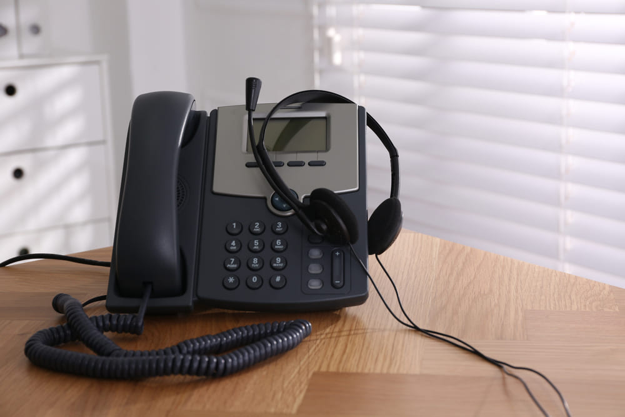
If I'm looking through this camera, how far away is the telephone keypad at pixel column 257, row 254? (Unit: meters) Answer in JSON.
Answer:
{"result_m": 0.811}
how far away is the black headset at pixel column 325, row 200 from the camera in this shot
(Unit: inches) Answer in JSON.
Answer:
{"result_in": 31.6}
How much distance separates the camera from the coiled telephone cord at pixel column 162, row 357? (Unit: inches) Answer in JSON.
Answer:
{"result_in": 27.6}
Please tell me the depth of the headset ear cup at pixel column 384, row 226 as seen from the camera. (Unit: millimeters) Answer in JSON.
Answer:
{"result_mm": 832}
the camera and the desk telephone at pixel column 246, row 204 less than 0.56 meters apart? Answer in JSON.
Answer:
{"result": false}
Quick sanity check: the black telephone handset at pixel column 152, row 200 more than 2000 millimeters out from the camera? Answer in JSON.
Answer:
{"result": false}
